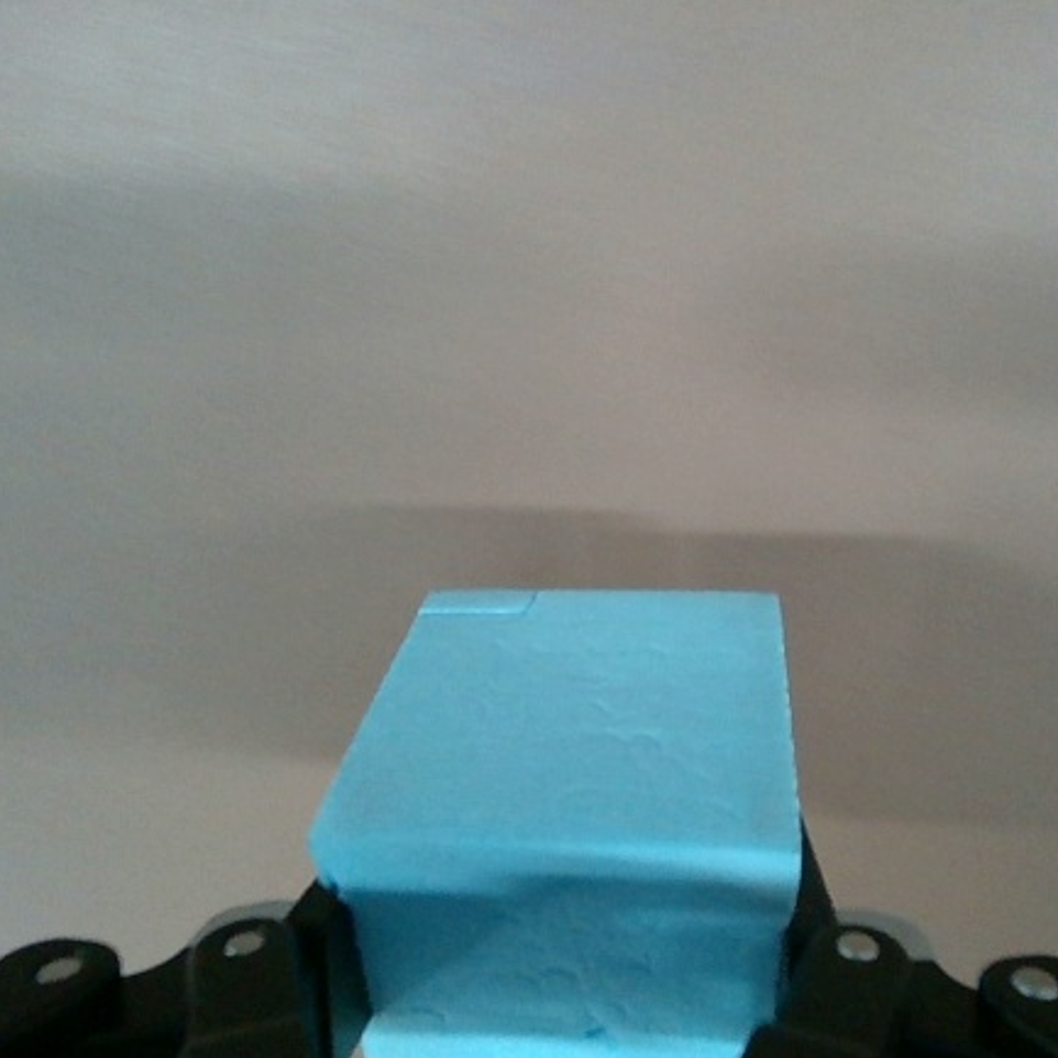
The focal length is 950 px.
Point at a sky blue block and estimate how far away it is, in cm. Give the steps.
Pixel: (555, 831)
Edge pixels: (311, 846), (797, 846)
Apparent size = 797 - 311 = 486 px
Real size ≈ 6.5 cm
Distance = focal length × real size / apparent size = 950 × 6.5 / 486 = 12.7 cm
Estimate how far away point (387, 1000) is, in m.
0.134
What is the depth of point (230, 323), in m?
0.218
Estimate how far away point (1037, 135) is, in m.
0.189
